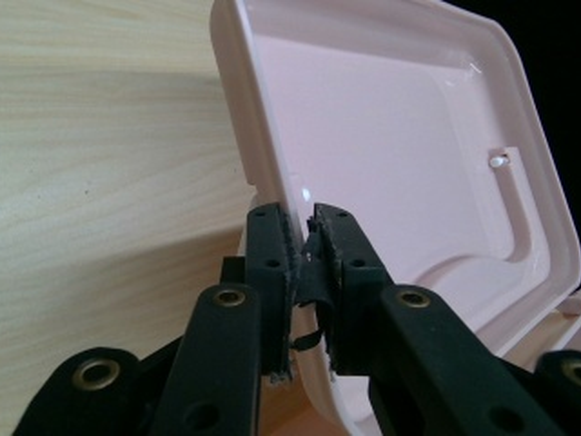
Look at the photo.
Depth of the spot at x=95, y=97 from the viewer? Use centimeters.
23.3 cm.
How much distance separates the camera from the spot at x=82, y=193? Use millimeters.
207 mm.
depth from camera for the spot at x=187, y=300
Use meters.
0.221 m.
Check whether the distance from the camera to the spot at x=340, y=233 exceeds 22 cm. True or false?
False.
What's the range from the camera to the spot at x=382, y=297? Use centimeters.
7.3 cm.
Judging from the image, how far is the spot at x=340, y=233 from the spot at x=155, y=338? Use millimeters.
148 mm.
